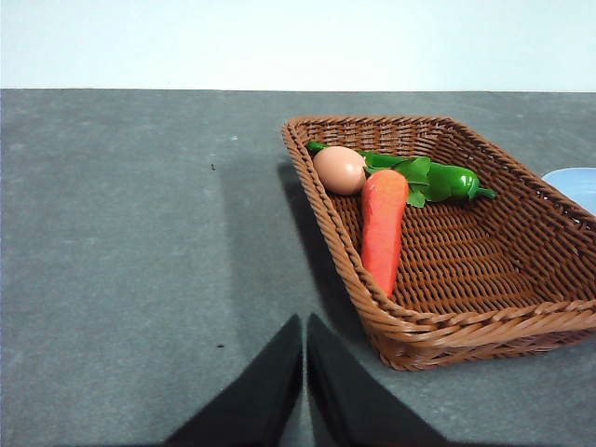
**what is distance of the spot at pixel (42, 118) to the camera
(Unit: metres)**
Roughly 0.549 m from the viewpoint.

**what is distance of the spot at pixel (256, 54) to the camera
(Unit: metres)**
Roughly 0.679 m from the viewpoint.

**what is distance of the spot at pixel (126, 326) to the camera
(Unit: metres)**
Roughly 0.272 m from the viewpoint.

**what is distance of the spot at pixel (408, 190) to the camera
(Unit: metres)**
Roughly 0.392 m from the viewpoint.

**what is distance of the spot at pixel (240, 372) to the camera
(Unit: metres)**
Roughly 0.249 m from the viewpoint.

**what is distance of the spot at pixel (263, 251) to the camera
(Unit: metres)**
Roughly 0.347 m from the viewpoint.

